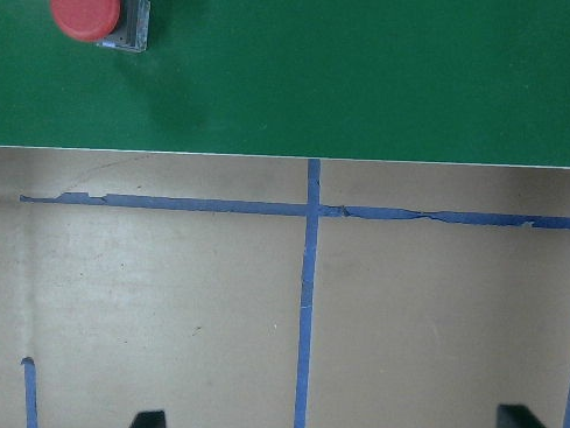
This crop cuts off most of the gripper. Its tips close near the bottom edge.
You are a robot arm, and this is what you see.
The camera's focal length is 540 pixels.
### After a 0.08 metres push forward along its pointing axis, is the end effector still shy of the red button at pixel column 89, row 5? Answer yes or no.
Yes.

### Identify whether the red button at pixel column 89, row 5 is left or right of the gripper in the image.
left

